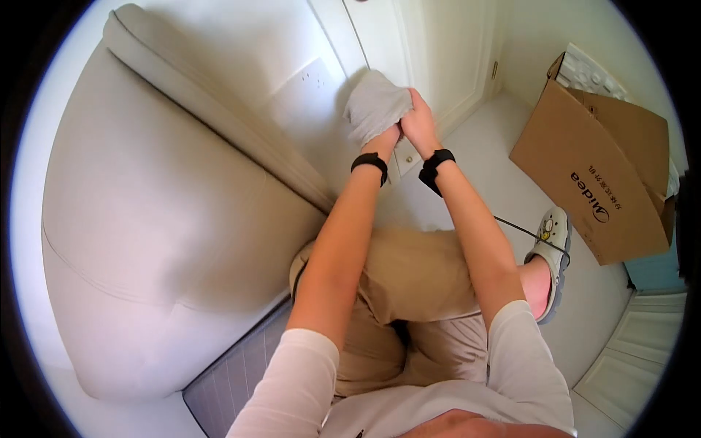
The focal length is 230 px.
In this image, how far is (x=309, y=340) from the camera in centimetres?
21.3

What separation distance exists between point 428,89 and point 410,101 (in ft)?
1.246

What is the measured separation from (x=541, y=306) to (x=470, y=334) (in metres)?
0.168

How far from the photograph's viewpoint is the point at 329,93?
0.449 meters

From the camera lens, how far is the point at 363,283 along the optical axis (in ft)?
1.143

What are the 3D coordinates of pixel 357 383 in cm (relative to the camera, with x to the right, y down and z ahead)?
(1.2, 33.9, 40.0)

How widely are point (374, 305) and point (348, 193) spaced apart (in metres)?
0.186

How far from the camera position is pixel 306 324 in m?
0.249

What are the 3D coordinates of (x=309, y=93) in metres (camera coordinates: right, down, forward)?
(-0.091, -0.285, 0.416)

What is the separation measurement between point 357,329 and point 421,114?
17.31 inches

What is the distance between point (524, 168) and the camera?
795mm

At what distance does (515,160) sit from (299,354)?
3.686 feet

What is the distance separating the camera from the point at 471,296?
13.60 inches

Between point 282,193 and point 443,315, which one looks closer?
point 282,193

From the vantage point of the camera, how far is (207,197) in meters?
0.221

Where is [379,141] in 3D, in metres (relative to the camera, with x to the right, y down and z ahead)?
(0.052, -0.160, 0.399)

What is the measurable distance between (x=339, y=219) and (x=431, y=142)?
212 mm

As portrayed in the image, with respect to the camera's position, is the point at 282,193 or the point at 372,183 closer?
the point at 282,193

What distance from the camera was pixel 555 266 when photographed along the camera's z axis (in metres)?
0.318

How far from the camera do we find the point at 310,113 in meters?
0.455
